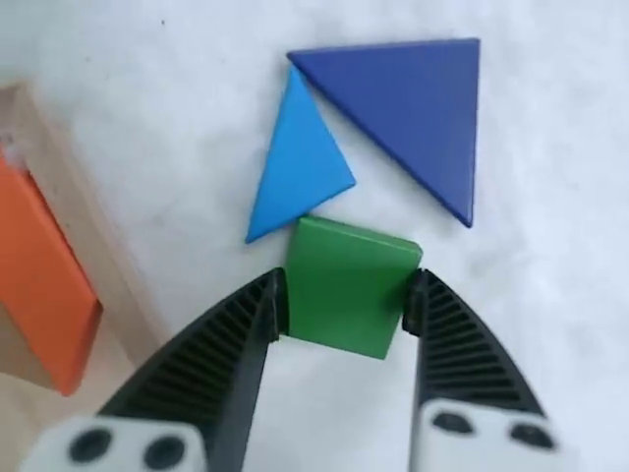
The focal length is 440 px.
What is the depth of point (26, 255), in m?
0.125
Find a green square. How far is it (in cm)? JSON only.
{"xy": [349, 260], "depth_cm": 12.4}
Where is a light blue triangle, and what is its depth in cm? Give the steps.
Location: (300, 162)
Edges: (267, 153), (353, 176)
Apparent span = √((353 − 267)² + (176 − 153)²) = 89 px
Physical span ≈ 2.4 cm
Depth = focal length × physical span ÷ apparent span = 440 × 2.4 ÷ 89 = 11.9 cm
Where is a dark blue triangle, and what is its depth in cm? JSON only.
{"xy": [413, 93], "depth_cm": 11.2}
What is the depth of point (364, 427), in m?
0.143
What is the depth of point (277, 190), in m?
0.120
